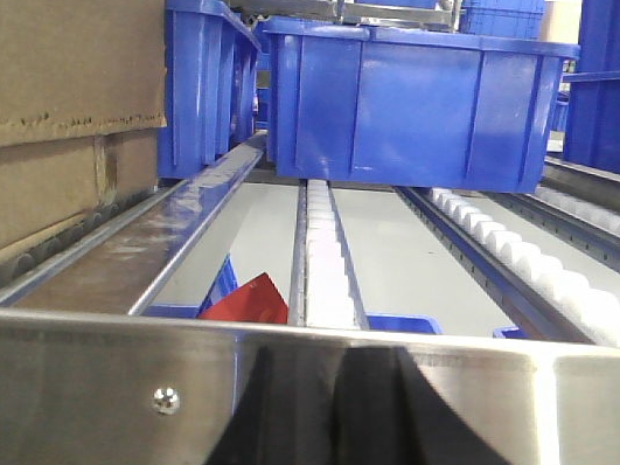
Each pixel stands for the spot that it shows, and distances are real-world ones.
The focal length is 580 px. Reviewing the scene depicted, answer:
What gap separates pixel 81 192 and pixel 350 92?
370 mm

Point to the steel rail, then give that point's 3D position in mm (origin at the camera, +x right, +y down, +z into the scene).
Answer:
[92,400], at (-67, 52, 182)

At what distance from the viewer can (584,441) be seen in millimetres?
169

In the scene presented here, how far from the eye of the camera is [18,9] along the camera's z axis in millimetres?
285

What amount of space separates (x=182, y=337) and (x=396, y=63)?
0.541m

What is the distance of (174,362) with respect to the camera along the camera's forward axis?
0.595 feet

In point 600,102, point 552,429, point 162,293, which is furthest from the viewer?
point 600,102

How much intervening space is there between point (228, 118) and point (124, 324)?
544 millimetres

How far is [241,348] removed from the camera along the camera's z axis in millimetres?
181

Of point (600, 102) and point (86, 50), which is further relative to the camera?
point (600, 102)

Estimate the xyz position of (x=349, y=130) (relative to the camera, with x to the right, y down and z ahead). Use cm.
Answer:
(4.7, -12.1, 68.1)

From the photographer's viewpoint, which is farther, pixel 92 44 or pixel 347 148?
pixel 347 148

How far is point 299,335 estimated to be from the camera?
171 millimetres

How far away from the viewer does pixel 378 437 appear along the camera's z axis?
0.290 ft

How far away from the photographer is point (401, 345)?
0.172m

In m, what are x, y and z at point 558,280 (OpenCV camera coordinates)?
(0.152, 0.030, 0.353)

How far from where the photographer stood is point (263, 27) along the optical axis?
2.159ft

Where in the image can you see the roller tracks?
(319, 249)

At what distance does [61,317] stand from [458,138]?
22.65 inches
